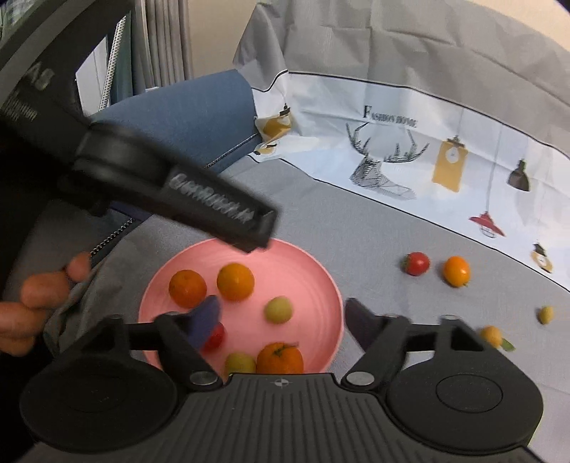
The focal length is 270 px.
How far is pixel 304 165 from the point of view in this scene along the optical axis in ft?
1.609

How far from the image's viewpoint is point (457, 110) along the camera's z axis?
16.11 inches

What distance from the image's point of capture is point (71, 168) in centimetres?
6.9

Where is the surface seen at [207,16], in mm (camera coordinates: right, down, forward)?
(-271, -804, 685)

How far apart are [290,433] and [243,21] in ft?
3.234

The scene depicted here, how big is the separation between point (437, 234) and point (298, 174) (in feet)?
0.846

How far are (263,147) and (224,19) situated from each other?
23.48 inches

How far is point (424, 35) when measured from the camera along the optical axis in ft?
1.200

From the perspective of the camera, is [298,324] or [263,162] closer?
[298,324]

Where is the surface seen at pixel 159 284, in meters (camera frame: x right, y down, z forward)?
(-0.132, 0.048, 0.261)

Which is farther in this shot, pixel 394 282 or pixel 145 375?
pixel 394 282

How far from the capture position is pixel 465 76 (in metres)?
0.366

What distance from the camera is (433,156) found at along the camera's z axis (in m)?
0.467

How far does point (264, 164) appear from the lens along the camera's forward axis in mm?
478

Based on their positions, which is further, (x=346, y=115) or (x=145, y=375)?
(x=346, y=115)

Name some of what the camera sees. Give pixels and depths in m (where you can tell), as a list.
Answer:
- red tomato (215, 336)
- stem-marked orange (280, 358): 0.201 m
- yellow-green fruit (240, 362): 0.207 m
- green leaf (507, 345)
- pink plate (322, 281): 0.274 m

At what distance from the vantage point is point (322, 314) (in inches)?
9.99

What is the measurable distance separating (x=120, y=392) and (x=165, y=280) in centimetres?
23.9
